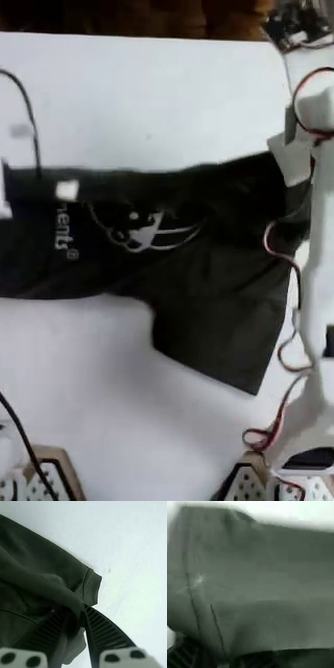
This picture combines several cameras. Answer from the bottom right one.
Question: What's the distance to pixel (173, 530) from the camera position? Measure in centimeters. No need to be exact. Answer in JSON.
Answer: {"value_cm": 25}

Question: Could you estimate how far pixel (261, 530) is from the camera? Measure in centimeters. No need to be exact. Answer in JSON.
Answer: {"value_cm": 25}

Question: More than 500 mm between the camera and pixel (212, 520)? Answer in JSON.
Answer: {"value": false}

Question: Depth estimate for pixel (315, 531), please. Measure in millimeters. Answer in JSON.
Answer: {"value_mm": 262}

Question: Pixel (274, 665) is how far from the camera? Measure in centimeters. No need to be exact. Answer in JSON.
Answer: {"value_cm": 11}

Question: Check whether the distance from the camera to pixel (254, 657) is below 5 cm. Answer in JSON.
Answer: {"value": false}

